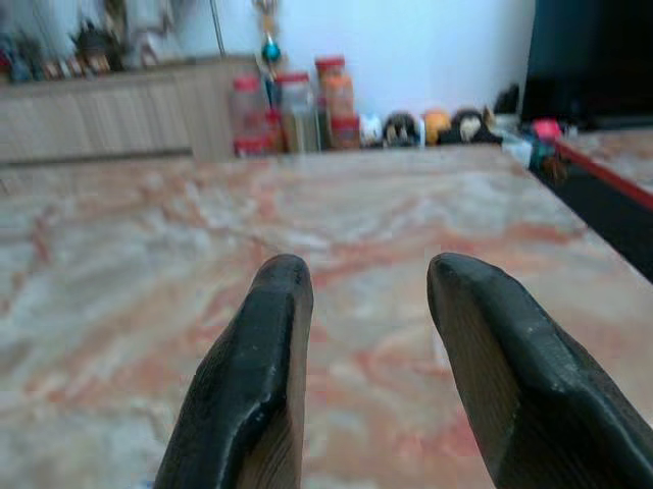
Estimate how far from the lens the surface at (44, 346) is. 334 mm
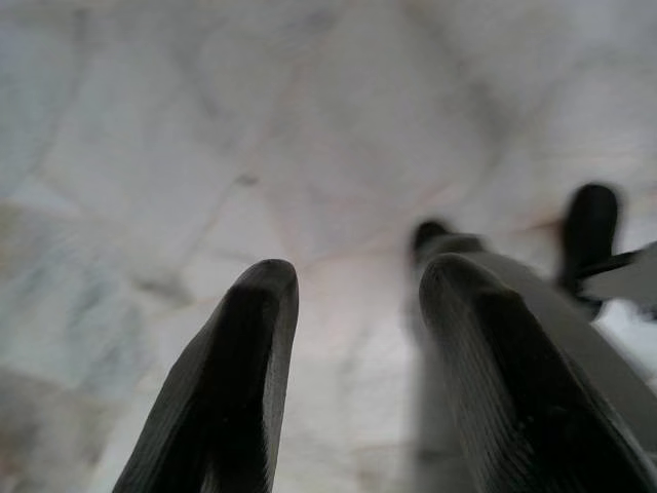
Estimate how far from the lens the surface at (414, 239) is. 630 mm
